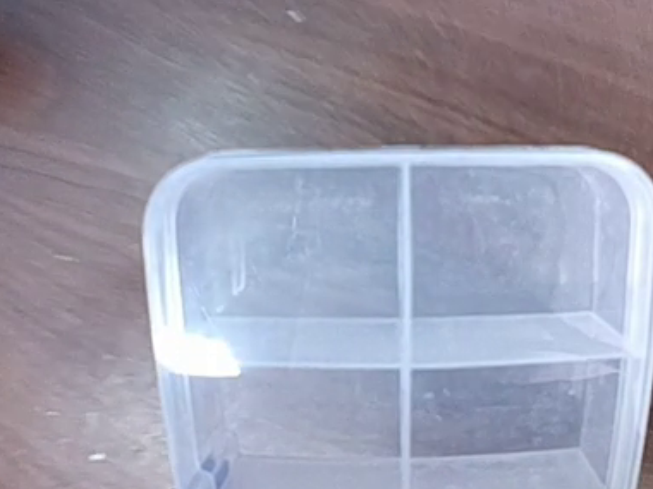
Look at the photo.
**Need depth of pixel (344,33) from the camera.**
6.7 inches

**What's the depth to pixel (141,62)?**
7.5 inches

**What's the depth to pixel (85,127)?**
7.6 inches

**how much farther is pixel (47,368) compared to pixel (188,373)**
4.4 inches

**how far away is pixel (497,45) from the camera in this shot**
6.1 inches

